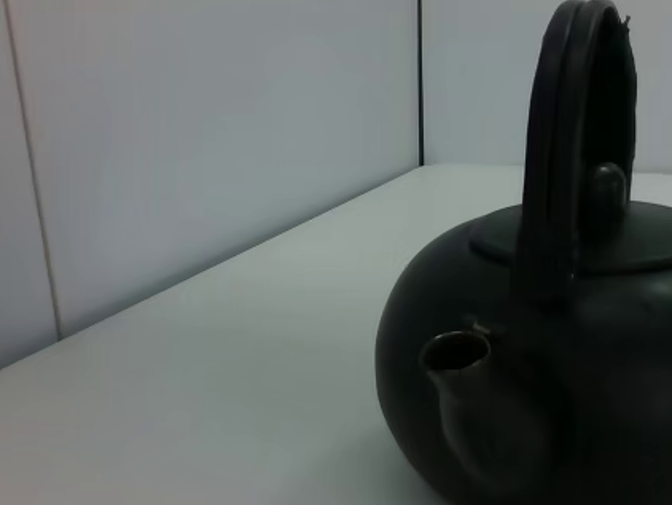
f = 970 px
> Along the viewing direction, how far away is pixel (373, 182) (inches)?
30
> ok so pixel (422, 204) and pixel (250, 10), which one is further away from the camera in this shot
pixel (422, 204)
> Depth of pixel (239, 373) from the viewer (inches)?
17
